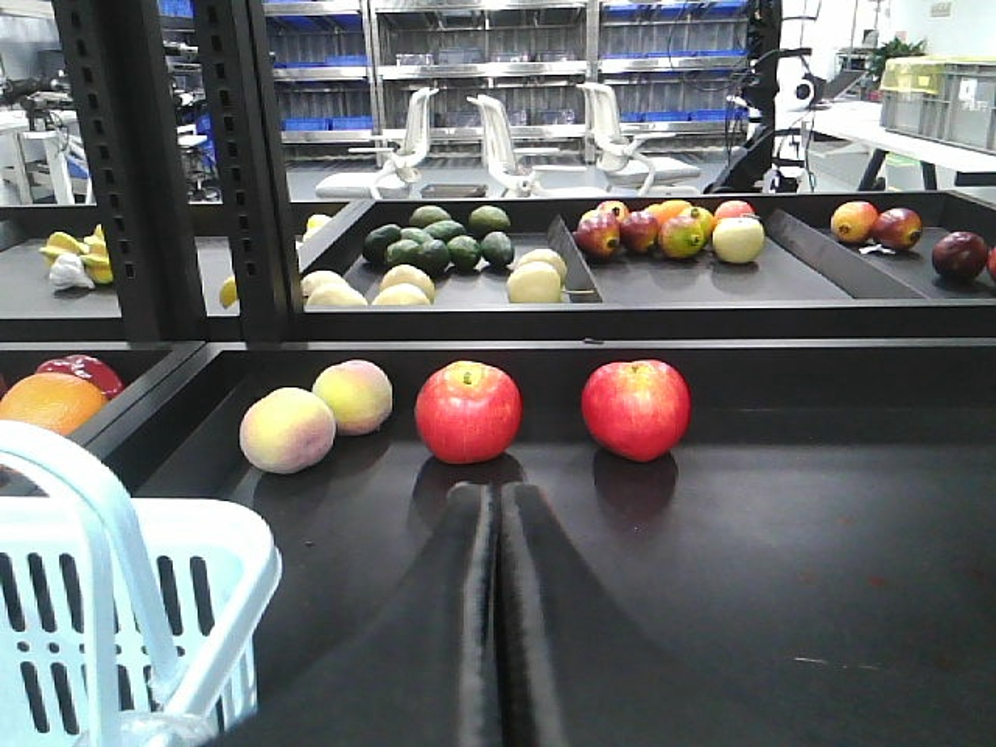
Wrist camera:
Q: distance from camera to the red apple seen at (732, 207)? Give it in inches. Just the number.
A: 55.9
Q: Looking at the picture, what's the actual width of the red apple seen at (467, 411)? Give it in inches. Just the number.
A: 3.8
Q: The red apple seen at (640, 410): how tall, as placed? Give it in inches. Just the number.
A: 3.0
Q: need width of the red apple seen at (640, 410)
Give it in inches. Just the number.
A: 3.8
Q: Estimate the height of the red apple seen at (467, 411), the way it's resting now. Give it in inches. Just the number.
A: 3.2
